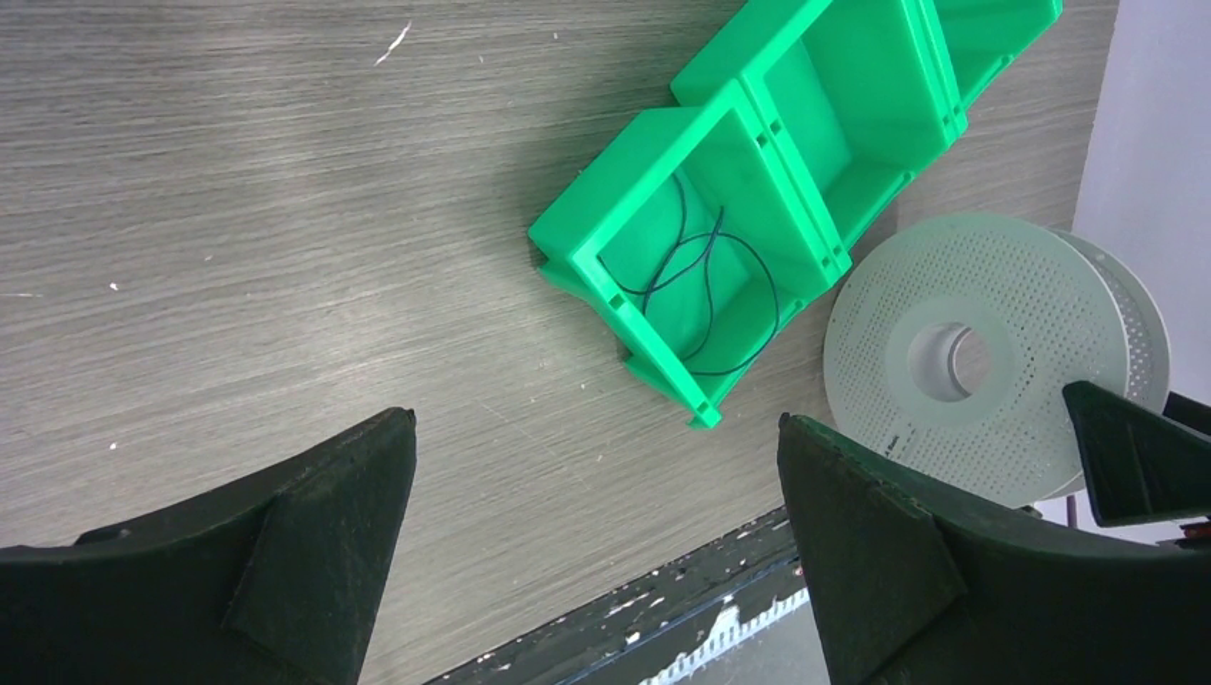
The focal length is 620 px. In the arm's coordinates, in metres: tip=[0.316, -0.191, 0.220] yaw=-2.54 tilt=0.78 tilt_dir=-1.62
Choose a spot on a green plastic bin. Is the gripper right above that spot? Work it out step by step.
Green plastic bin: at (607, 229)
Where the gripper would land: (396, 286)
Error right in the picture ≈ 0.076 m
Error up in the picture ≈ 0.031 m
Picture right, in the arm's axes = (cos(yaw), sin(yaw)) = (cos(-2.54), sin(-2.54)) = (-0.824, -0.566)
Picture up, in the arm's axes = (-sin(yaw), cos(yaw)) = (0.566, -0.824)
Move = error right × picture right + error up × picture up = 0.076 × (-0.824, -0.566) + 0.031 × (0.566, -0.824) = (-0.045, -0.069) m
New position = tip + move = (0.316, -0.191) + (-0.045, -0.069) = (0.271, -0.260) m
Length of the move = √((-0.045)² + (-0.069)²) = 0.082 m
Lined up (within 0.02 m)? 0.082 ≥ 0.02, so no
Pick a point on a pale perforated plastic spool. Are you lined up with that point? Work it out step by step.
Pale perforated plastic spool: at (981, 271)
Where the gripper would land: (396, 286)
Error right in the picture ≈ 0.342 m
Error up in the picture ≈ -0.004 m
Picture right, in the arm's axes = (cos(yaw), sin(yaw)) = (cos(-2.54), sin(-2.54)) = (-0.824, -0.566)
Picture up, in the arm's axes = (-sin(yaw), cos(yaw)) = (0.566, -0.824)
Move = error right × picture right + error up × picture up = 0.342 × (-0.824, -0.566) + (-0.004) × (0.566, -0.824) = (-0.284, -0.190) m
New position = tip + move = (0.316, -0.191) + (-0.284, -0.190) = (0.032, -0.381) m
Length of the move = √((-0.284)² + (-0.190)²) = 0.342 m
Lined up (within 0.02 m)? 0.342 ≥ 0.02, so no
